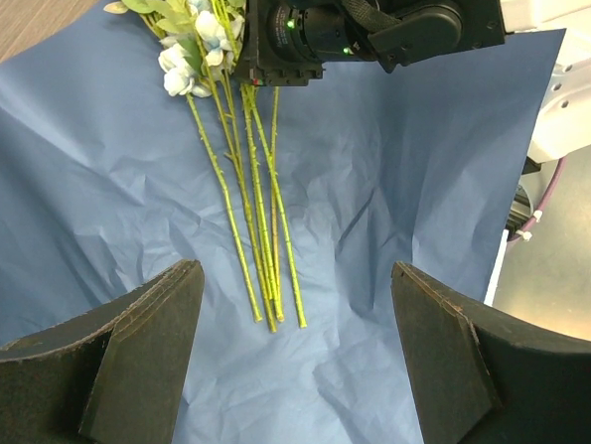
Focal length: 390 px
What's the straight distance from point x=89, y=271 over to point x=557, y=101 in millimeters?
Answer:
Roughly 441 millimeters.
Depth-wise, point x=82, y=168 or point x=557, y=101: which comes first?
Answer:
Point x=557, y=101.
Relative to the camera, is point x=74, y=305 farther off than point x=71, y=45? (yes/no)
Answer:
No.
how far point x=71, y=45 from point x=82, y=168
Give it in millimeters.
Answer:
Roughly 153 millimeters.
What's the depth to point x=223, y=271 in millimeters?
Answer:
Roughly 410 millimeters.
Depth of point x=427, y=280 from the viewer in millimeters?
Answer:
Roughly 117 millimeters.
